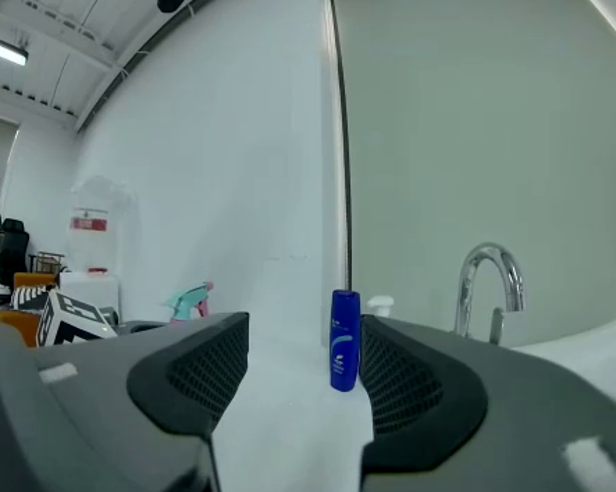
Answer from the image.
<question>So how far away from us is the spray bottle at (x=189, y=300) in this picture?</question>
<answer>269mm</answer>
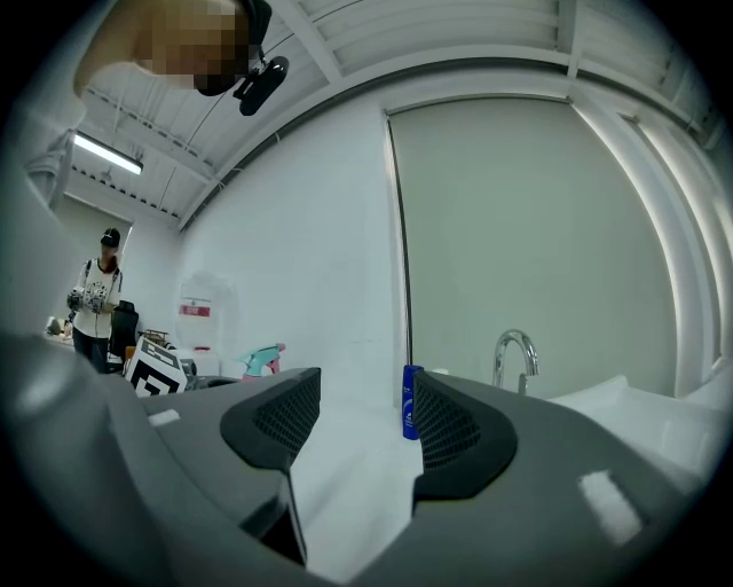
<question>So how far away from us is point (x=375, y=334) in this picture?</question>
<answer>498mm</answer>
